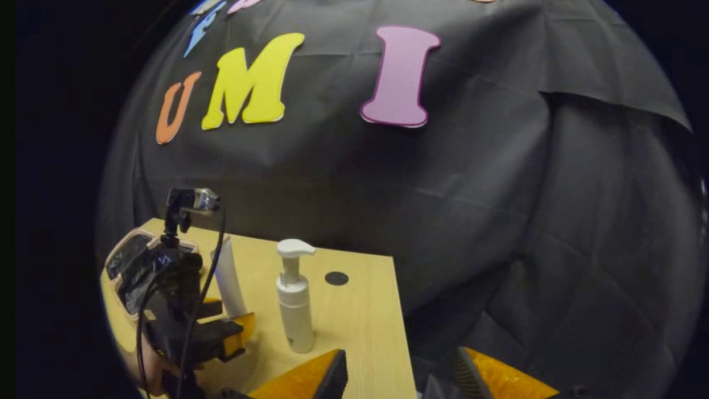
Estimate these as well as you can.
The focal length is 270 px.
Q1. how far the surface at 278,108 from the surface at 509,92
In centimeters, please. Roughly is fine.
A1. About 66 cm, straight-line.

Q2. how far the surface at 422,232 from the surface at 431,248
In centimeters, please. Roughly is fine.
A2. About 6 cm, straight-line.

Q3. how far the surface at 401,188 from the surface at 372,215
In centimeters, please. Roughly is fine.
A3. About 12 cm, straight-line.

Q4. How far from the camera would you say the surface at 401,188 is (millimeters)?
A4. Estimated at 726 mm.

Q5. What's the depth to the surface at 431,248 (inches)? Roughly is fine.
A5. Roughly 30 in.

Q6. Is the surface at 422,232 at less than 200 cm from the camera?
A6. Yes

